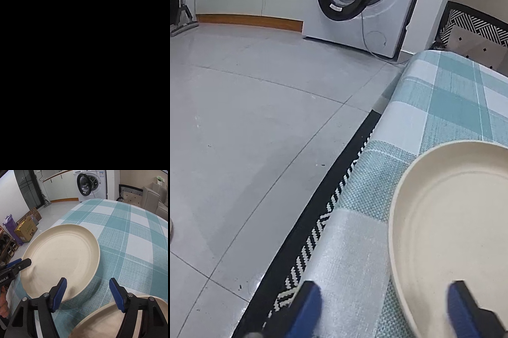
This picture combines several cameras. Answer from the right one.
What is the depth value of pixel [221, 126]? Roughly is fine.
92 centimeters
What's the straight distance from pixel [443, 245] over to the cream plate @ [501, 250]? Roughly is fine.
5 centimeters
How far does pixel [400, 264] sit from pixel [347, 251]? Roughly is fine.
3 centimeters
depth of the cream plate @ [501, 250]
Roughly is fine.
15 centimeters
what depth is pixel [191, 216] at
Roughly is fine.
65 centimeters
From this vantage point, how far off is pixel [428, 24]? Roughly is fine.
129 centimeters
How far from the camera would you say pixel [400, 264] is? Roughly is fine.
13 centimeters
